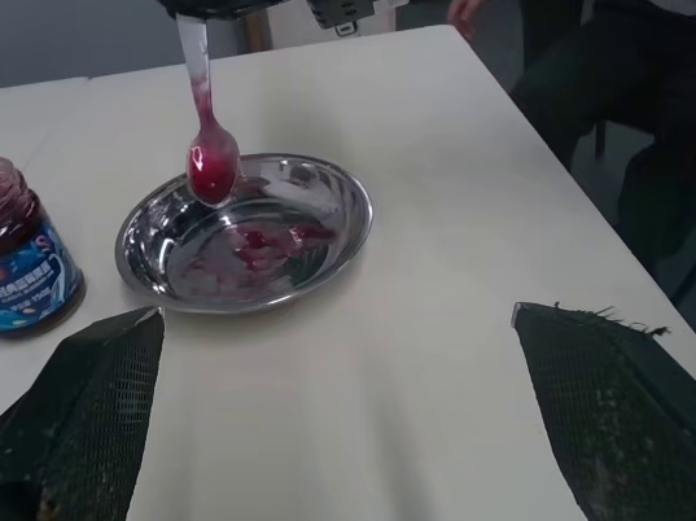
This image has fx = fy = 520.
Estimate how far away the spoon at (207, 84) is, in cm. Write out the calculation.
True size ≈ 8.9 cm
Opposite edges: (203, 20), (216, 205)
Size in the image = √((216 − 203)² + (205 − 20)²) = 185 px
Distance = focal length × true size / size in the image = 520 × 8.9 / 185 = 25.0 cm
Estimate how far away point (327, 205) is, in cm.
30.2
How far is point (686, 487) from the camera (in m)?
0.059
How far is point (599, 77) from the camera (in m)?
0.914
